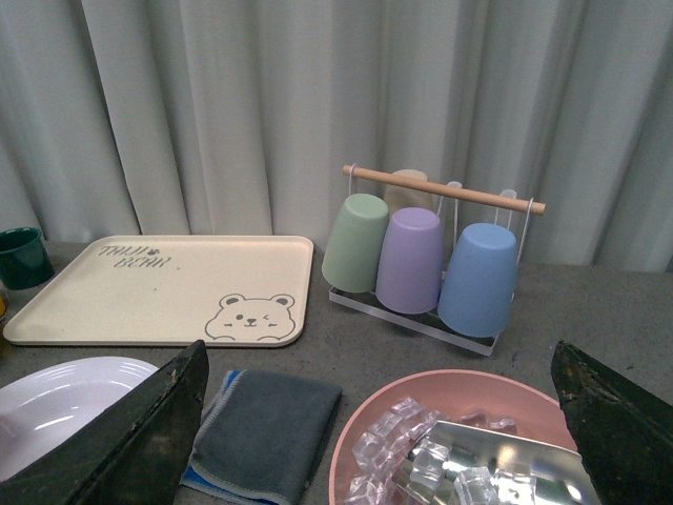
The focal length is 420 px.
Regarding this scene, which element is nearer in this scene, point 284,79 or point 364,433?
point 364,433

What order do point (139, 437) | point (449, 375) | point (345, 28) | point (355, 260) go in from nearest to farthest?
point (139, 437) → point (449, 375) → point (355, 260) → point (345, 28)

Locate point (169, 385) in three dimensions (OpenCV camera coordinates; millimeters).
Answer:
(-32, 25, 80)

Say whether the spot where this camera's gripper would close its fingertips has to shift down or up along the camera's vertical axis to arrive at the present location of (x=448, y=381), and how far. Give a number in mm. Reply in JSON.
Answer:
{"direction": "down", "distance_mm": 79}

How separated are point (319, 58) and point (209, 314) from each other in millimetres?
373

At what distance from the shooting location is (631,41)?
535mm

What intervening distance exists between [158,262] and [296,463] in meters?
0.443

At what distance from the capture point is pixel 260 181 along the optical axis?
2.197 feet

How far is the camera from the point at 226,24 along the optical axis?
0.536m

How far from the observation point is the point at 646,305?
591 mm

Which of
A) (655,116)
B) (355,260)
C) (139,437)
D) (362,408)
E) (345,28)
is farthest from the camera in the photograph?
(655,116)

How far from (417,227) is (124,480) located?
1.309ft

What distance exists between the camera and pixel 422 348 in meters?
0.512

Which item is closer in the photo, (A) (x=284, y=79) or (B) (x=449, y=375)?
(B) (x=449, y=375)

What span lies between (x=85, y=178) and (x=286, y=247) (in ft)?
1.119

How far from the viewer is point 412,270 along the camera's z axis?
459 millimetres

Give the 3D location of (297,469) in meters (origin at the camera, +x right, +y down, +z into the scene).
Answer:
(-0.034, 0.179, 0.352)

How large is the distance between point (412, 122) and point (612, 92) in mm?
272

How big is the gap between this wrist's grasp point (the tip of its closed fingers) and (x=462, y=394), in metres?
0.279

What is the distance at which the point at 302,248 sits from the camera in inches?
28.05

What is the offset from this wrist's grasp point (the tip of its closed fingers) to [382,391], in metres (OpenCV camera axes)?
(0.027, 0.081, 0.224)

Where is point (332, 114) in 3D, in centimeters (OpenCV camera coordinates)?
(-0.6, -20.2, 58.9)

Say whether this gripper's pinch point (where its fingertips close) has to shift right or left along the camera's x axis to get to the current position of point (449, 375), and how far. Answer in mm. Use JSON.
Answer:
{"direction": "right", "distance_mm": 84}

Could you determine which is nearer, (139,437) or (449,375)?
(139,437)

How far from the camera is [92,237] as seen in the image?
0.749 m

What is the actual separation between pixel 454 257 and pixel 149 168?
0.483 meters

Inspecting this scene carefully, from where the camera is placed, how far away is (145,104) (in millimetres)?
595
